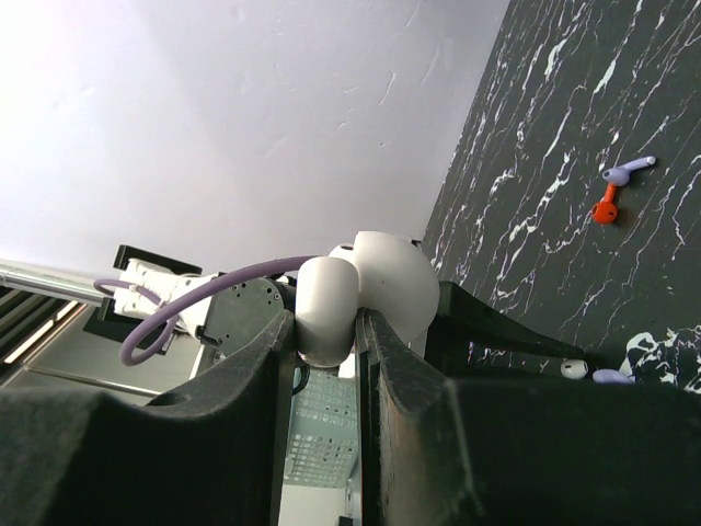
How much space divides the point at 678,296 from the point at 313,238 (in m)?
0.703

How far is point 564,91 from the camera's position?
41.9 cm

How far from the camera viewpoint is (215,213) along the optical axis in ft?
2.849

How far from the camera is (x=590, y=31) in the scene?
39.6cm

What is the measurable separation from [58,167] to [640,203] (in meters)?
0.956

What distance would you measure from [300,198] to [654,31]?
62.6cm

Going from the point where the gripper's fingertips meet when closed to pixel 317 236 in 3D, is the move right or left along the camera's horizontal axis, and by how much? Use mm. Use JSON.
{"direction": "left", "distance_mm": 62}

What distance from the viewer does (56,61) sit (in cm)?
74.5

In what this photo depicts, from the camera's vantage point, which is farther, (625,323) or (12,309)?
(12,309)

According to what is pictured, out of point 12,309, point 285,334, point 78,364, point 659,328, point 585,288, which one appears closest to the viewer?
point 285,334

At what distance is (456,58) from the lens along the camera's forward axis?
71.6 cm

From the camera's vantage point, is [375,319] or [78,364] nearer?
[375,319]

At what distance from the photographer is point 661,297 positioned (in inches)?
9.67

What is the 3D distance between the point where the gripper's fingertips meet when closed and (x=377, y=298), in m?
0.018

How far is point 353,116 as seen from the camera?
77.0cm

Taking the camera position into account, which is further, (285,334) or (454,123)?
(454,123)

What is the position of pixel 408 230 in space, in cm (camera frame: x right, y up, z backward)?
(11.4, 7.3, -86.8)

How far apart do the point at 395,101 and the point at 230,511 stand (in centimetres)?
76.6

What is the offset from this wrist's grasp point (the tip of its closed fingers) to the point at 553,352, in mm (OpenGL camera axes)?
(145, -41, -140)

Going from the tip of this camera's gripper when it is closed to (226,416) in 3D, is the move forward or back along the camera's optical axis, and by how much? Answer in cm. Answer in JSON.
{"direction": "back", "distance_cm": 9.3}

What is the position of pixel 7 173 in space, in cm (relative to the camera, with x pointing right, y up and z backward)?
(-68.3, 18.5, -84.6)

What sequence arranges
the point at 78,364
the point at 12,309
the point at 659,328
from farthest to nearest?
the point at 78,364, the point at 12,309, the point at 659,328

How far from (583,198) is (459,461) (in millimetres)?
361

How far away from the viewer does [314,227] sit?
2.864 feet

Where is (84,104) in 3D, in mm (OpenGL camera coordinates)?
(-486, 296, -777)

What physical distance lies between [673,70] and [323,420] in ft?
2.627

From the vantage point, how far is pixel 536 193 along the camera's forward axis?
1.397 feet
